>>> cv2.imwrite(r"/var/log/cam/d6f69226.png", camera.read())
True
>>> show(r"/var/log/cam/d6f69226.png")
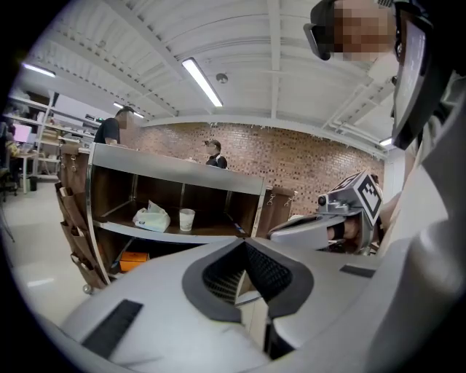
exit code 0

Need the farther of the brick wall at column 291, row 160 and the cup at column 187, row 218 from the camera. The more distant is the brick wall.
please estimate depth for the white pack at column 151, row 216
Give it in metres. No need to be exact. Looks like 0.40 meters.
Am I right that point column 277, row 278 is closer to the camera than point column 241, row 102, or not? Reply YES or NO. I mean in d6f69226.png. YES
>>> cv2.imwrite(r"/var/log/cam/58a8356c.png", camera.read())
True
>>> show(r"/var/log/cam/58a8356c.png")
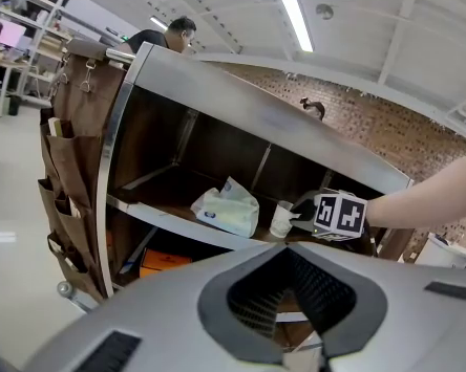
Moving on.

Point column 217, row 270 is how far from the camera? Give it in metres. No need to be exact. Somewhere near 0.08 meters.
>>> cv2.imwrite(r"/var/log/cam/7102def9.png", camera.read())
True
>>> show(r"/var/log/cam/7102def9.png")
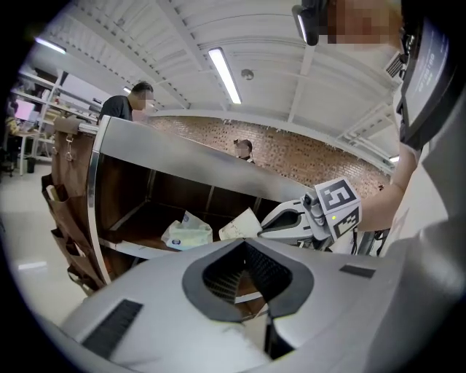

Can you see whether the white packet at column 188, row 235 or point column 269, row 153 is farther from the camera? Point column 269, row 153 is the more distant one.
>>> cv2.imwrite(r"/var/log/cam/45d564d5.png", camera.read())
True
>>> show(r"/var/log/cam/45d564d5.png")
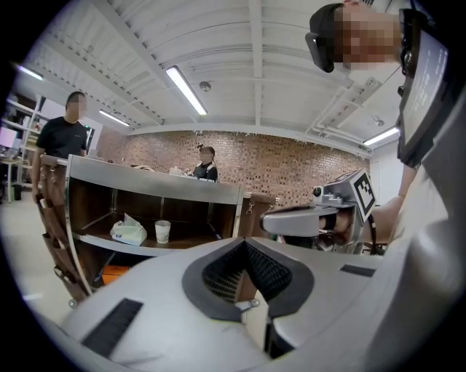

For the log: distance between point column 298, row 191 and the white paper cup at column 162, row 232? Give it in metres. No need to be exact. Around 2.42 meters, point to point.
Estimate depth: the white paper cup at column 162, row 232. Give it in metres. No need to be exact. Looks like 0.40 meters.
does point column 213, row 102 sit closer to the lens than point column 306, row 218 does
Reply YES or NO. NO
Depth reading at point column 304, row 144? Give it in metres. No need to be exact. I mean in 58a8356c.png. It's 0.26 meters away.
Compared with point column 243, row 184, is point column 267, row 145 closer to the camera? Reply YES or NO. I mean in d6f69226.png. NO
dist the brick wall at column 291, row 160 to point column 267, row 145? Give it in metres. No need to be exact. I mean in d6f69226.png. Approximately 0.62 meters.
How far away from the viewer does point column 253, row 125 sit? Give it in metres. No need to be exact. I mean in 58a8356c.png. Close to 0.26 meters.
